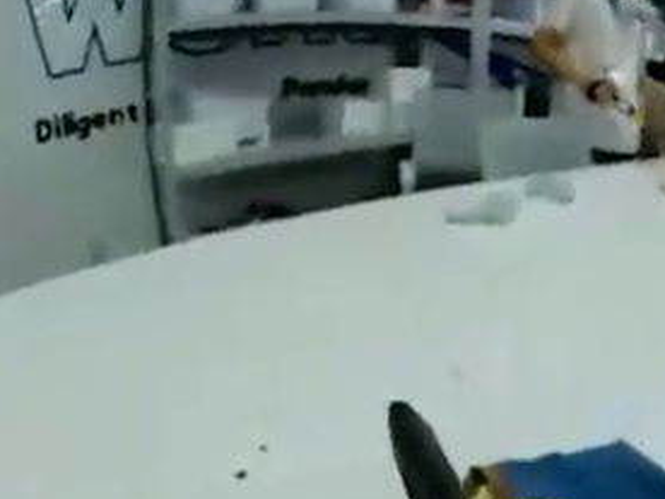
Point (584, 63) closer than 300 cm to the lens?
yep
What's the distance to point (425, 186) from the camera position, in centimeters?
213.5 cm, roughly.
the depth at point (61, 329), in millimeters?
I'd say 642 mm.
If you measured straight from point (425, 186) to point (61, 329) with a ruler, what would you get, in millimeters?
It's about 1720 mm.
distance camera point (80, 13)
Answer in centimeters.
I'd estimate 204.4 cm.
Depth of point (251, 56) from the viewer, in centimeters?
Roughly 252.2 cm.
